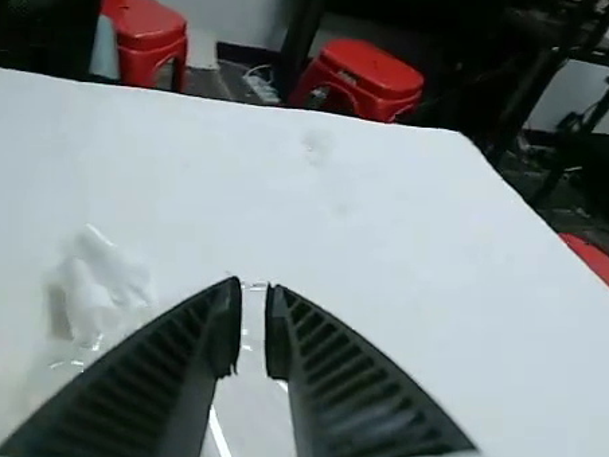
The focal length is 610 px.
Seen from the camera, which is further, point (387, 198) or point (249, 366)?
point (387, 198)

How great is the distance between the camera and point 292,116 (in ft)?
1.972

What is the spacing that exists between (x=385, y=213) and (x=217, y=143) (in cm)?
15.5

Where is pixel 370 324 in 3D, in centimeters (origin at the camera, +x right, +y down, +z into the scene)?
(4.3, 6.3, 41.0)

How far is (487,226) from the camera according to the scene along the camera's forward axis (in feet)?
1.830

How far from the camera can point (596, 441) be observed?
1.298 ft

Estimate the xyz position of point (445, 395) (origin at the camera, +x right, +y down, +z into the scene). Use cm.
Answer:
(8.4, 10.0, 38.4)

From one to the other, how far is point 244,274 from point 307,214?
0.096m

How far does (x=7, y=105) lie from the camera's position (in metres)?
0.462

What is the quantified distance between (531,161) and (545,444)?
2.056 meters

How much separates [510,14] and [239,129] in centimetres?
145.4

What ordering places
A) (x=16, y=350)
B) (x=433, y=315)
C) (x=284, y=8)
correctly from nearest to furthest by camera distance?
(x=16, y=350)
(x=433, y=315)
(x=284, y=8)

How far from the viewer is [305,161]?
1.776 feet

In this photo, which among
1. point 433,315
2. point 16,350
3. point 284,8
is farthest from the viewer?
point 284,8

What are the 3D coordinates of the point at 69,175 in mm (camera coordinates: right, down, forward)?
(-167, -38, 422)

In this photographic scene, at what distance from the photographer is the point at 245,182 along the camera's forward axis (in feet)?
1.598

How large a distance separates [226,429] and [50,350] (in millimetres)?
99

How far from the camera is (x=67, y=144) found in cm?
44.9

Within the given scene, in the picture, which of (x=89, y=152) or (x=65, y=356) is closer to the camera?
(x=65, y=356)

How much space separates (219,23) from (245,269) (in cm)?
181.8

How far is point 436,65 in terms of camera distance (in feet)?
7.319

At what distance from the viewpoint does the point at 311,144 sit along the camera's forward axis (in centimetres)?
56.7

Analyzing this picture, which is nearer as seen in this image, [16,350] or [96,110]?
[16,350]
